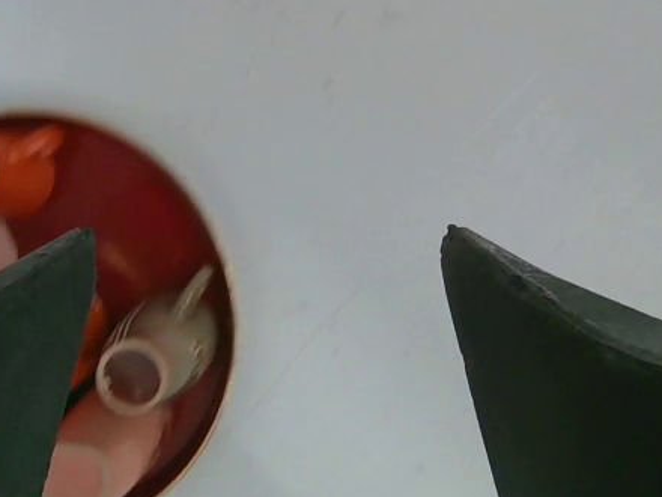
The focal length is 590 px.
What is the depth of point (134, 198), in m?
0.425
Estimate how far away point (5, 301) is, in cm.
9.9
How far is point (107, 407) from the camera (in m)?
0.371
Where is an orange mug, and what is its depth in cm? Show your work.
Location: (2, 170)
Edge pixels: (2, 130), (2, 216)
Size in the image = 216 - 130 = 86 px
Actual size ~ 6.0 cm
Depth = focal length * actual size / size in the image = 590 * 6.0 / 86 = 41.2 cm
